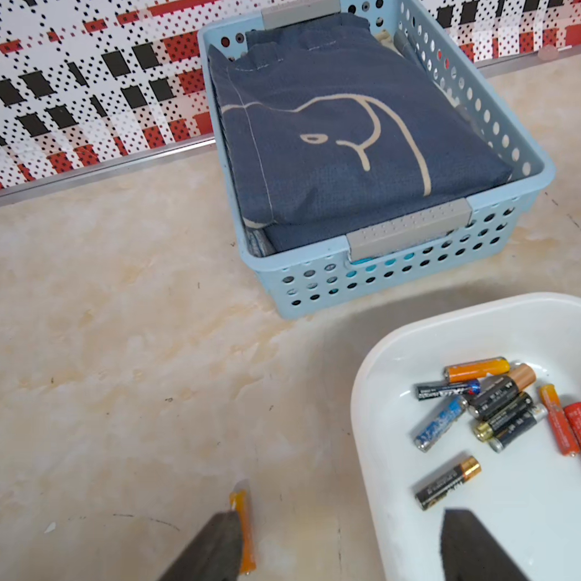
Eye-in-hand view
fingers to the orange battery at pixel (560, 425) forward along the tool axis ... 4.8 in
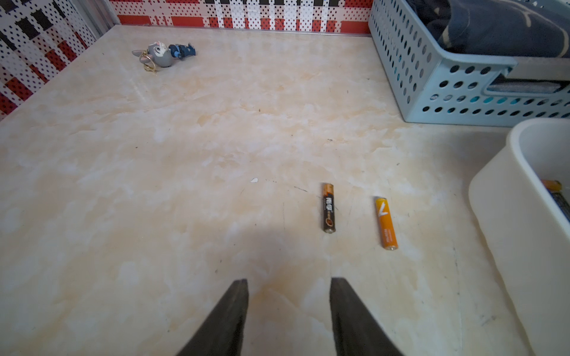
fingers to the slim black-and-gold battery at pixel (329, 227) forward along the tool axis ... 2.9 in
